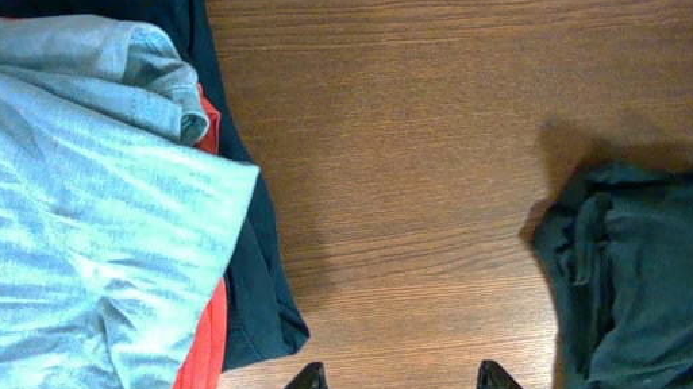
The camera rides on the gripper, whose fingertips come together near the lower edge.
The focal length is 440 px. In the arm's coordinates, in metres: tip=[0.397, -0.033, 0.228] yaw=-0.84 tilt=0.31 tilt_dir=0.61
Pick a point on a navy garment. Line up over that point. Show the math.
Navy garment: pixel (261, 289)
Where the gripper would land: (393, 228)
Error right in the picture ≈ -0.087 m
Error up in the picture ≈ -0.035 m
Picture right, in the arm's axes = (cos(yaw), sin(yaw)) = (cos(-0.84), sin(-0.84)) = (0.667, -0.745)
Picture up, in the arm's axes = (-sin(yaw), cos(yaw)) = (0.745, 0.667)
Move = error right × picture right + error up × picture up = -0.087 × (0.667, -0.745) + (-0.035) × (0.745, 0.667) = (-0.084, 0.041) m
Target = tip + move = (0.397, -0.033) + (-0.084, 0.041) = (0.313, 0.008) m
Distance to move = √((-0.084)² + 0.041²) = 0.093 m
Lined up before the move (within 0.02 m)? 0.093 ≥ 0.02, so no
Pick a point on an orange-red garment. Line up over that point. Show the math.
Orange-red garment: pixel (195, 370)
Where the gripper would land: (393, 228)
Error right in the picture ≈ -0.122 m
Error up in the picture ≈ -0.079 m
Picture right, in the arm's axes = (cos(yaw), sin(yaw)) = (cos(-0.84), sin(-0.84)) = (0.667, -0.745)
Picture up, in the arm's axes = (-sin(yaw), cos(yaw)) = (0.745, 0.667)
Move = error right × picture right + error up × picture up = -0.122 × (0.667, -0.745) + (-0.079) × (0.745, 0.667) = (-0.140, 0.038) m
Target = tip + move = (0.397, -0.033) + (-0.140, 0.038) = (0.257, 0.005) m
Distance to move = √((-0.140)² + 0.038²) = 0.145 m
Lined up before the move (within 0.02 m)? 0.145 ≥ 0.02, so no
